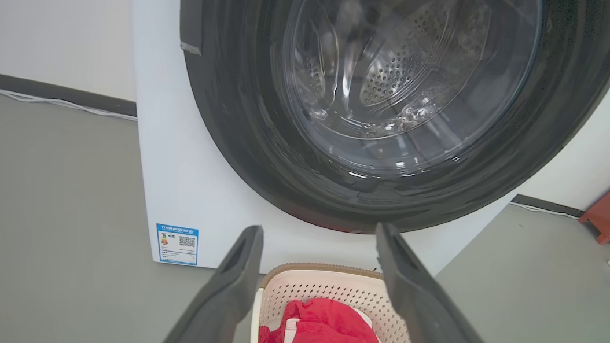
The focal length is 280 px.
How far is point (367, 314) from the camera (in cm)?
57.2
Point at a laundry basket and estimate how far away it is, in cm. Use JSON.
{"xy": [300, 281], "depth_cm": 52.5}
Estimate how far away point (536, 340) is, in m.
0.799
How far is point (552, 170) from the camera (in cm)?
122.5
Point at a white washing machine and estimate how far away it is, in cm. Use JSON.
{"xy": [349, 110], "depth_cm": 43.7}
